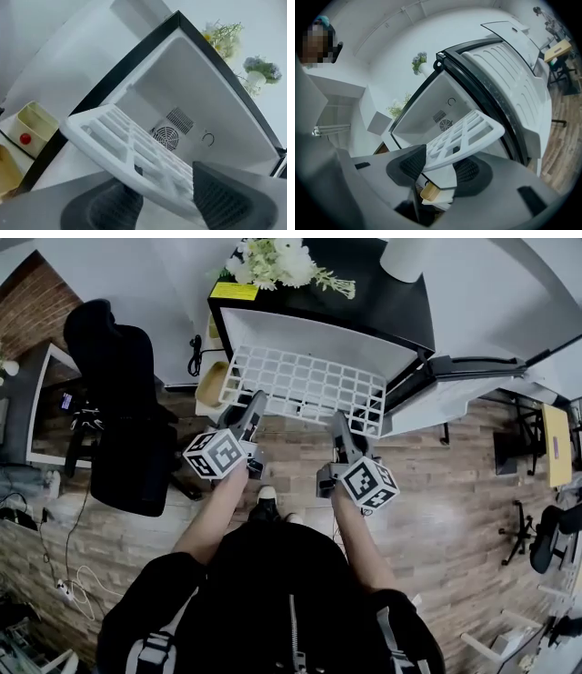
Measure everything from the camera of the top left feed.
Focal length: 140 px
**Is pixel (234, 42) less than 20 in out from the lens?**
yes

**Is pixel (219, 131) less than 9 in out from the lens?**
no

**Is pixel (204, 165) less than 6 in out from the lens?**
yes

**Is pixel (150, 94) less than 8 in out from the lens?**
no

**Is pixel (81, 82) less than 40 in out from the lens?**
yes

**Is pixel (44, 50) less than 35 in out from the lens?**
yes

